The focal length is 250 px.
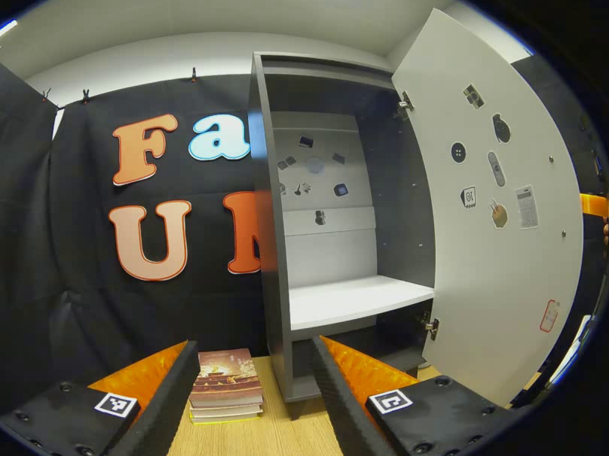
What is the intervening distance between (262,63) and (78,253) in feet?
3.006

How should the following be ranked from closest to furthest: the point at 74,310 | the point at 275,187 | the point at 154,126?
the point at 275,187 → the point at 74,310 → the point at 154,126

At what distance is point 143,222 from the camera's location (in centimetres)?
67.3

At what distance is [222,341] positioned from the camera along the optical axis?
73.7cm

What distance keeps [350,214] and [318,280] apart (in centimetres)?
24.5

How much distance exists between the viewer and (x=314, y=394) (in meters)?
0.389

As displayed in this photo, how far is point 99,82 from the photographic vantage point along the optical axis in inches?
26.57

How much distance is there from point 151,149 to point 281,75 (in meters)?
0.570

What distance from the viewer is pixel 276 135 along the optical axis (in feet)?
2.299

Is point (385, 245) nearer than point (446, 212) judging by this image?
No

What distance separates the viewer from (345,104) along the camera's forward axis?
670 millimetres

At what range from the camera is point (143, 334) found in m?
0.655

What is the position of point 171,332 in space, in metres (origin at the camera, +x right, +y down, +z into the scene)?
(-0.455, 0.435, 0.685)

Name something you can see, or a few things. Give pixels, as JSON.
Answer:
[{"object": "grey cabinet", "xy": [267, 262]}, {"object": "wooden table", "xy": [222, 449]}]

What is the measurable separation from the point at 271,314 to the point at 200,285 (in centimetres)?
32.5

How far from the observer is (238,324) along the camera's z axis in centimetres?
75.1

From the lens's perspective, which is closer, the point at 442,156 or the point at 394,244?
the point at 442,156

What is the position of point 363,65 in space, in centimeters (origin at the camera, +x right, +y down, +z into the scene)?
(20.0, -50.6, 51.2)
